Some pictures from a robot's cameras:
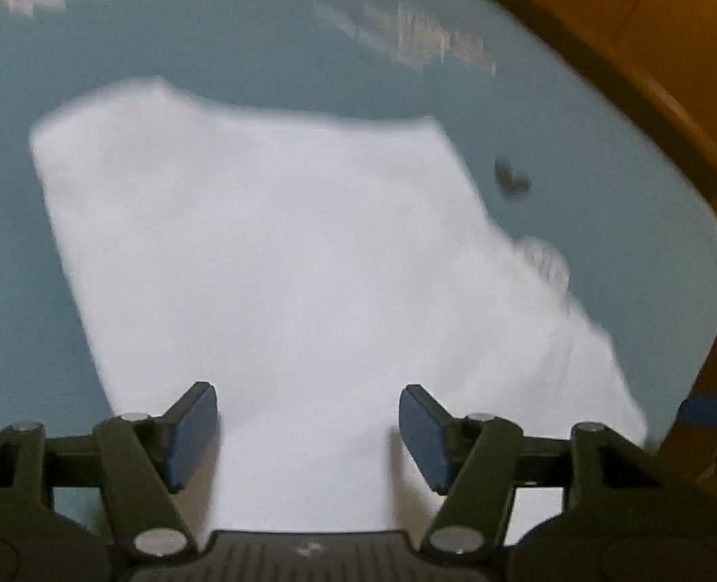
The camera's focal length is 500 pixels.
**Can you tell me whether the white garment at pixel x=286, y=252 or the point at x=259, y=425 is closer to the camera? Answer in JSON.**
{"result": "point at x=259, y=425"}

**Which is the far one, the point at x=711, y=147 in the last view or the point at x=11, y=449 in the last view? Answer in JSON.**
{"result": "point at x=711, y=147 in the last view"}

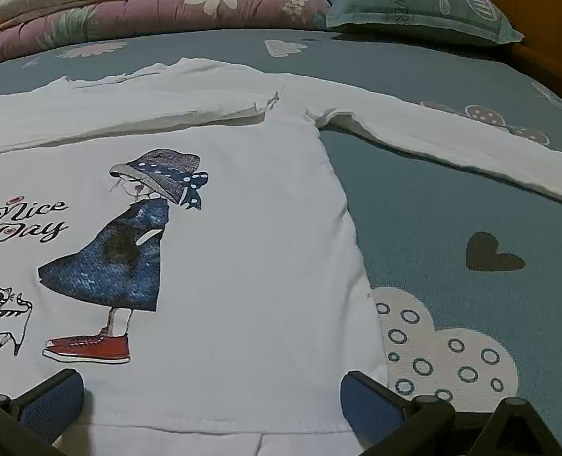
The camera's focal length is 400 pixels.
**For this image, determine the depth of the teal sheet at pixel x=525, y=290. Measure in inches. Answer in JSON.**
{"result_in": 7.7}

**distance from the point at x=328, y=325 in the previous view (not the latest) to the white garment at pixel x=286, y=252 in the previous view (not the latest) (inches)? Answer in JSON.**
{"result_in": 1.6}

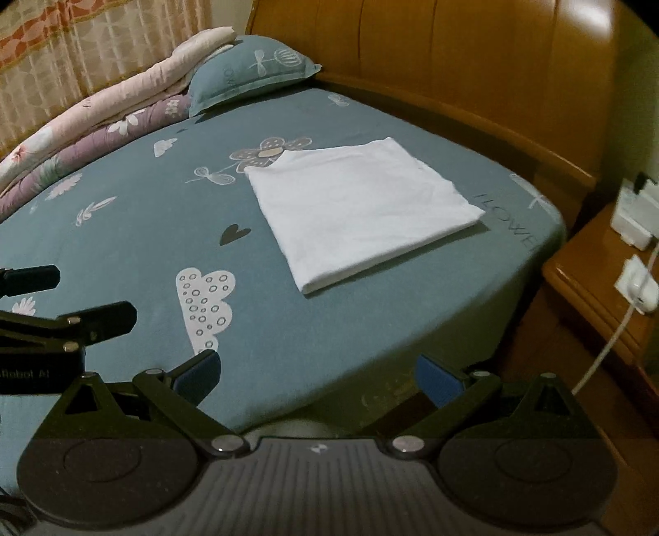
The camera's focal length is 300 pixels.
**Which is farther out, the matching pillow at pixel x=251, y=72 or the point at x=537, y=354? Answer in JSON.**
{"result": "matching pillow at pixel x=251, y=72"}

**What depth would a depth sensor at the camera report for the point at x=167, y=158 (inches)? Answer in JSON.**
{"result_in": 24.6}

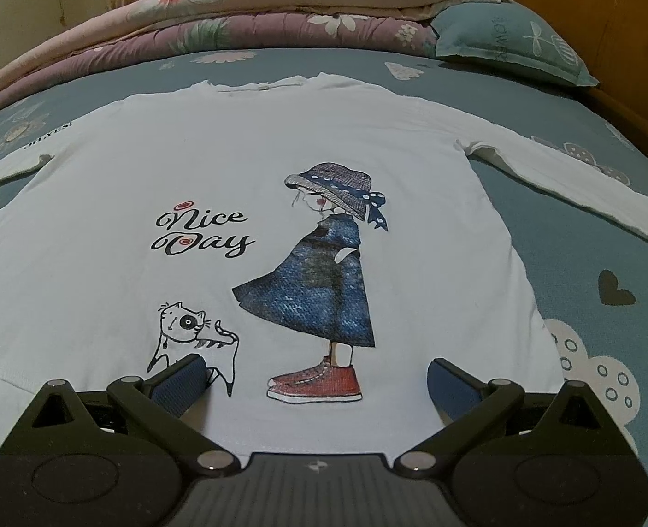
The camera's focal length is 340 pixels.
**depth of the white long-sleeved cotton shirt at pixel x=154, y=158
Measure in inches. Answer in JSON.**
{"result_in": 11.1}

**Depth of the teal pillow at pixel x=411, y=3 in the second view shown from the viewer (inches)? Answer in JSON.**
{"result_in": 27.7}

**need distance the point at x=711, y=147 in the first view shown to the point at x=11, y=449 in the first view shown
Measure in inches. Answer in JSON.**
{"result_in": 32.3}

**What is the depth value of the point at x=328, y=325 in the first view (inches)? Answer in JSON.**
{"result_in": 8.7}

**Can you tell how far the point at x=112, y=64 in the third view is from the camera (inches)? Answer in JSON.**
{"result_in": 59.2}

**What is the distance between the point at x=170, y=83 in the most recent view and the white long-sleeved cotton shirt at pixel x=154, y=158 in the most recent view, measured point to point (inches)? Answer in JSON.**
{"result_in": 12.6}

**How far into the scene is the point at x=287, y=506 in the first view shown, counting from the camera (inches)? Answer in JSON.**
{"result_in": 6.8}

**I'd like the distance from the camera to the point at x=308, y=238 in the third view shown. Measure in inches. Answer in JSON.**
{"result_in": 13.1}

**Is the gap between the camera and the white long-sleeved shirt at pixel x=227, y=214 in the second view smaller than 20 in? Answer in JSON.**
{"result": true}

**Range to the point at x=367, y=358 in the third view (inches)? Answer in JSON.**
{"result_in": 10.3}

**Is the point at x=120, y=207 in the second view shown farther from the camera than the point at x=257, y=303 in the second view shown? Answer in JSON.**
{"result": true}

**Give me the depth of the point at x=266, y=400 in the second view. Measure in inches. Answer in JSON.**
{"result_in": 5.5}

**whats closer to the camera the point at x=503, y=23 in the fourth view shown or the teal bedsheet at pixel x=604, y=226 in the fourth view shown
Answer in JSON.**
{"result": "teal bedsheet at pixel x=604, y=226 in the fourth view shown"}

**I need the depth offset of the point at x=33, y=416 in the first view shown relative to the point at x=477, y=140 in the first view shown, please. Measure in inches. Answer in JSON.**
{"result_in": -10.1}

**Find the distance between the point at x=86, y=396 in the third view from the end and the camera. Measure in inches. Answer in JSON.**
{"result_in": 5.2}

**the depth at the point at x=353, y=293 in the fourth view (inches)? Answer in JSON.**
{"result_in": 6.9}

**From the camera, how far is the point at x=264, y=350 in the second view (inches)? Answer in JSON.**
{"result_in": 6.2}

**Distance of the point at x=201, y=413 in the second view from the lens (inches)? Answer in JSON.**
{"result_in": 5.2}

